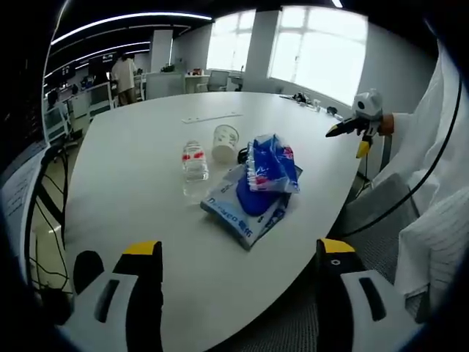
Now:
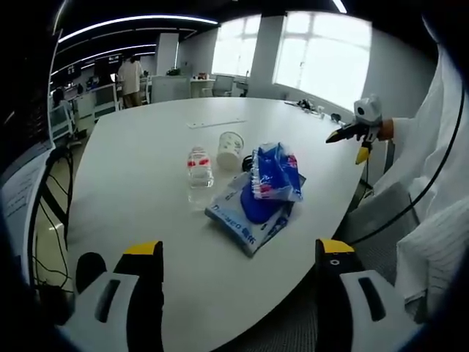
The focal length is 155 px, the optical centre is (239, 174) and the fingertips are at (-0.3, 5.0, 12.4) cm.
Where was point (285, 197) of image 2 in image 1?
[281, 189]
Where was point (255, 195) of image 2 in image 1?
[251, 187]
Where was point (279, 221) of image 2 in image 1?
[276, 212]
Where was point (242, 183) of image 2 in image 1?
[238, 176]
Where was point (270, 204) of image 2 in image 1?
[266, 196]
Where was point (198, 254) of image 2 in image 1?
[195, 249]
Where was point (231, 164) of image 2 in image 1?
[226, 157]
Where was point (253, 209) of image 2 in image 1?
[250, 201]
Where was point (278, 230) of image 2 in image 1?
[275, 222]
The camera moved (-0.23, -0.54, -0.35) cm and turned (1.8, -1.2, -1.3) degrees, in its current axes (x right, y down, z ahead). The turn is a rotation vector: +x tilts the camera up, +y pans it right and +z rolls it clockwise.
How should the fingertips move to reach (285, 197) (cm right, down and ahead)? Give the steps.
Match in image 1: (281, 189)
Lens distortion: small
Corrected for the turn = (281, 189) rotated by (-1.8, 1.2, 1.3) degrees = (284, 195)
Shift in y = 195 - 197 = -2 px, too small to triangulate
Depth by eye ~ 27.1 cm
Right of the camera ~ 8.3 cm
Down from the camera ~ 4.2 cm
Offset = (right, down, depth) - fingertips = (8.3, 4.2, 27.1) - (-0.3, 5.0, 12.4) = (8.6, -0.8, 14.7) cm
If I closed now, would that point be between the fingertips? no
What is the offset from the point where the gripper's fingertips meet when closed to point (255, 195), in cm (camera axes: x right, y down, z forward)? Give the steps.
Match in image 1: (251, 187)
Lens distortion: small
Corrected for the turn = (251, 187) rotated by (-1.8, 1.2, 1.3) degrees = (254, 192)
Shift in y = 192 - 195 = -3 px, too small to triangulate
Depth by eye ~ 27.9 cm
Right of the camera = (x - centre x) * depth / focal length = (255 - 239) * 27.9 / 155 = 2.9 cm
Down from the camera = (y - centre y) * depth / focal length = (195 - 174) * 27.9 / 155 = 3.8 cm
Offset = (right, down, depth) - fingertips = (2.9, 3.8, 27.9) - (-0.3, 5.0, 12.4) = (3.2, -1.2, 15.5) cm
If I closed now, would that point be between the fingertips? no
